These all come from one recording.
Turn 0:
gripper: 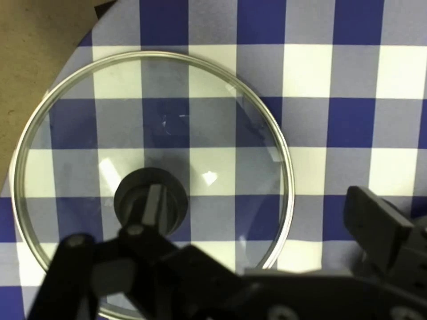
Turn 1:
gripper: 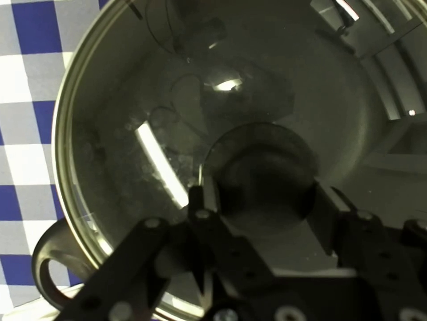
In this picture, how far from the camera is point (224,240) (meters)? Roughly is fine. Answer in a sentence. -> It's about 0.10 metres away.
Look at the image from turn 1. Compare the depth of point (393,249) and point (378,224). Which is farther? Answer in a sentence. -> Point (378,224) is more distant.
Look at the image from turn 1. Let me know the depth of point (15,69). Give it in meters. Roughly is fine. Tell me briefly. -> Roughly 0.30 metres from the viewpoint.
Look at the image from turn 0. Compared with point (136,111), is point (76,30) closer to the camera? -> No
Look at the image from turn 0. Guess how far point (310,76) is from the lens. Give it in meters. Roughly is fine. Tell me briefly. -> Close to 0.29 metres.
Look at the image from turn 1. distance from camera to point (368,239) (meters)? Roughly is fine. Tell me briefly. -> Roughly 0.11 metres from the viewpoint.
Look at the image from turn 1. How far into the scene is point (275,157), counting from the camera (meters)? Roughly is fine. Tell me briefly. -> Approximately 0.15 metres.
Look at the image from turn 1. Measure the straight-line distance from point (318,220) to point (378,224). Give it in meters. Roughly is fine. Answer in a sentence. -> My estimate is 0.03 metres.
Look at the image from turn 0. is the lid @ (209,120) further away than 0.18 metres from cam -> Yes
